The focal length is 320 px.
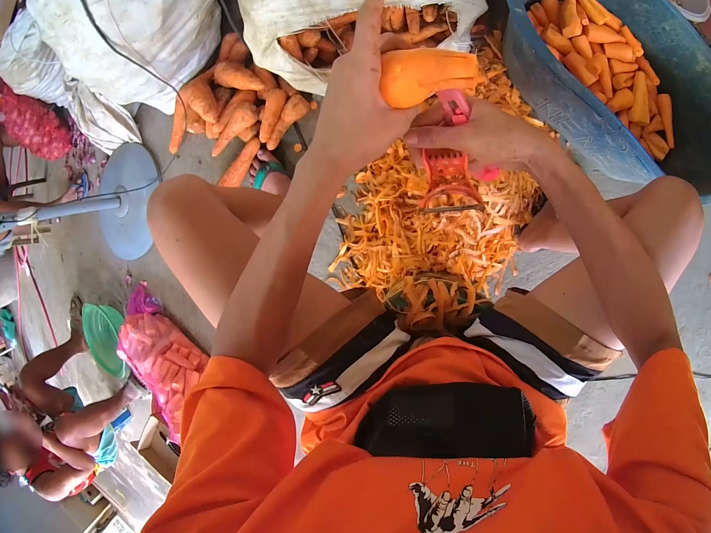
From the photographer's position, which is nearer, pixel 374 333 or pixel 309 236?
pixel 309 236

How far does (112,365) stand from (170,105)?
1.17 metres

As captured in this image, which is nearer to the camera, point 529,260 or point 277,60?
point 277,60

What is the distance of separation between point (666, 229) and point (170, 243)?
0.57 metres

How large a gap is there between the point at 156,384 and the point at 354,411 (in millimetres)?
872

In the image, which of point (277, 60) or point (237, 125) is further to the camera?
point (237, 125)

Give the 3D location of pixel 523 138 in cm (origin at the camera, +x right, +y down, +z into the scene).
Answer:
(15.0, -11.6, 24.1)

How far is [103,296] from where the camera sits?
43.72 inches

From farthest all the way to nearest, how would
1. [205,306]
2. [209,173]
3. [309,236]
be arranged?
[209,173] → [205,306] → [309,236]

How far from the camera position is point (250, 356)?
29.6cm

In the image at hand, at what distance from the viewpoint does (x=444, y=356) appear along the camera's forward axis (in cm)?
37.5

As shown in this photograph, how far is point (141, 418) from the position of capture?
1.21 metres

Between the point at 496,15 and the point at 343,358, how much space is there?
92.7 centimetres

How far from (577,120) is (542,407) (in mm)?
589

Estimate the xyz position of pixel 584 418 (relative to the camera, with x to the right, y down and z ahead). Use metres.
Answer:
(0.747, 0.524, 0.769)

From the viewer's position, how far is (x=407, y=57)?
0.21 m

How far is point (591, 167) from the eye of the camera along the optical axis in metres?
0.65

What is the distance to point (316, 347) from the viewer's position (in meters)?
0.38

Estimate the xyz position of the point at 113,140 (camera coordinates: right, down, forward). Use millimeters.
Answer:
(-913, -447, 854)

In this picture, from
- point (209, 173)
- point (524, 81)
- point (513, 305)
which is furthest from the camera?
point (209, 173)

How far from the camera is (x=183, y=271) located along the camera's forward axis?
33.0cm

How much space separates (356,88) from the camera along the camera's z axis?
0.727 ft

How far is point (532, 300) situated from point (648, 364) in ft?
0.63
